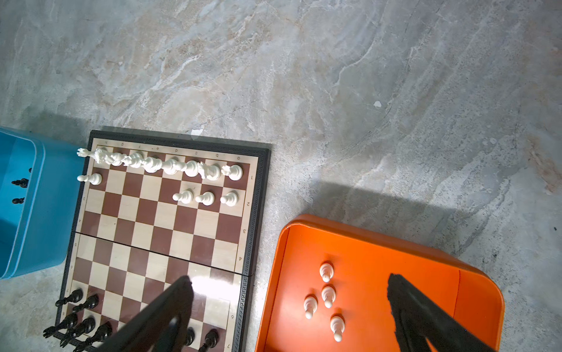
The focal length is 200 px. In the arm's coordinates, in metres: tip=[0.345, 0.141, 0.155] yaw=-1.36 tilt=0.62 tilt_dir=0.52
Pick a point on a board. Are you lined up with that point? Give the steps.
Board: at (145, 238)
Spot straight below the gripper: (311, 233)
Error right in the image ~ -0.225 m
Error up in the image ~ -0.012 m
Image right, in the arm's axes = (cos(yaw), sin(yaw)) = (cos(-1.36), sin(-1.36)) = (0.209, -0.978)
Image up, in the arm's axes = (-sin(yaw), cos(yaw)) = (0.978, 0.209)
Move = error right * image right + error up * image up = -0.225 * (0.209, -0.978) + (-0.012) * (0.978, 0.209) = (-0.059, 0.218) m
New position = tip + move = (0.345, 0.141) + (-0.059, 0.218) = (0.286, 0.359) m
Distance to move = sqrt((-0.059)**2 + 0.218**2) = 0.226 m
Lined up (within 0.02 m)? 0.226 >= 0.02, so no
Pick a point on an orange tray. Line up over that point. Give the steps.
Orange tray: at (366, 254)
Spot straight below the gripper: (311, 233)
Error right in the image ~ 0.060 m
Error up in the image ~ -0.019 m
Image right, in the arm's axes = (cos(yaw), sin(yaw)) = (cos(-1.36), sin(-1.36)) = (0.209, -0.978)
Image up, in the arm's axes = (-sin(yaw), cos(yaw)) = (0.978, 0.209)
Move = error right * image right + error up * image up = 0.060 * (0.209, -0.978) + (-0.019) * (0.978, 0.209) = (-0.006, -0.063) m
New position = tip + move = (0.345, 0.141) + (-0.006, -0.063) = (0.339, 0.078) m
Distance to move = sqrt((-0.006)**2 + (-0.063)**2) = 0.063 m
Lined up already (within 0.02 m)? 0.063 >= 0.02, so no
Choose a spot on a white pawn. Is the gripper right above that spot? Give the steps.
White pawn: at (94, 179)
Spot straight below the gripper: (311, 233)
Error right in the image ~ -0.309 m
Error up in the image ~ 0.065 m
Image right, in the arm's axes = (cos(yaw), sin(yaw)) = (cos(-1.36), sin(-1.36)) = (0.209, -0.978)
Image up, in the arm's axes = (-sin(yaw), cos(yaw)) = (0.978, 0.209)
Move = error right * image right + error up * image up = -0.309 * (0.209, -0.978) + 0.065 * (0.978, 0.209) = (-0.001, 0.316) m
New position = tip + move = (0.345, 0.141) + (-0.001, 0.316) = (0.344, 0.457) m
Distance to move = sqrt((-0.001)**2 + 0.316**2) = 0.316 m
Lined up (within 0.02 m)? 0.316 >= 0.02, so no
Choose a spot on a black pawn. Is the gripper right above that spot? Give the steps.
Black pawn: at (77, 295)
Spot straight below the gripper: (311, 233)
Error right in the image ~ -0.327 m
Error up in the image ~ -0.086 m
Image right, in the arm's axes = (cos(yaw), sin(yaw)) = (cos(-1.36), sin(-1.36)) = (0.209, -0.978)
Image up, in the arm's axes = (-sin(yaw), cos(yaw)) = (0.978, 0.209)
Move = error right * image right + error up * image up = -0.327 * (0.209, -0.978) + (-0.086) * (0.978, 0.209) = (-0.152, 0.302) m
New position = tip + move = (0.345, 0.141) + (-0.152, 0.302) = (0.193, 0.443) m
Distance to move = sqrt((-0.152)**2 + 0.302**2) = 0.338 m
Lined up (within 0.02 m)? 0.338 >= 0.02, so no
